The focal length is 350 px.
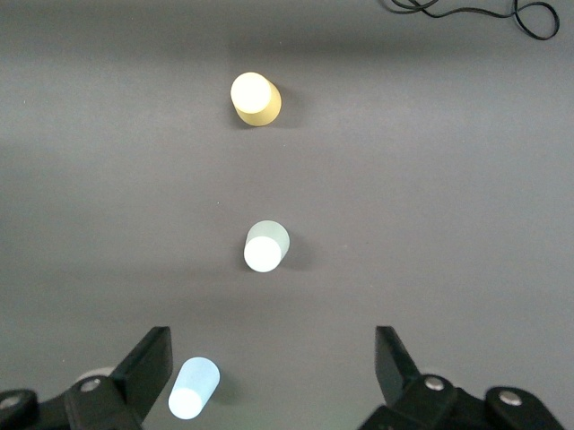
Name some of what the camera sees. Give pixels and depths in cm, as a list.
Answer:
- green cup [265,246]: 51.7 cm
- yellow cup [254,98]: 48.8 cm
- blue cup [193,389]: 57.8 cm

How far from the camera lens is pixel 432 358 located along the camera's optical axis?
2.079ft

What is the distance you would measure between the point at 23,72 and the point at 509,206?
0.85 m

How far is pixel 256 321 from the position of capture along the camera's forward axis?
63.5 cm

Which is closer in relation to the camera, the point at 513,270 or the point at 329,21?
the point at 329,21

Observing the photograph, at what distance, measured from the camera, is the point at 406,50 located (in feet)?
1.81

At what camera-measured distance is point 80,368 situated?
0.66 m

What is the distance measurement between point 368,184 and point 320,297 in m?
0.22

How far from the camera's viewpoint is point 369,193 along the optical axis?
0.59 m

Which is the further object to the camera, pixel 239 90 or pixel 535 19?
pixel 535 19

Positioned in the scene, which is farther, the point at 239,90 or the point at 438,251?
the point at 438,251

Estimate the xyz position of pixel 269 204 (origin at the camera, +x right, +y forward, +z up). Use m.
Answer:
(-0.034, 0.600, 0.020)

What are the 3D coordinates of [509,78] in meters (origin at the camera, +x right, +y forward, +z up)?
(0.355, 0.553, 0.223)

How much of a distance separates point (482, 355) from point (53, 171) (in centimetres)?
83.8

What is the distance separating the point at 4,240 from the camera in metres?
0.63

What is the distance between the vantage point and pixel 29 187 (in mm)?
612

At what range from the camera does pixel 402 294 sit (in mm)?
617

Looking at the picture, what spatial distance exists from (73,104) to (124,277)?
12.32 inches
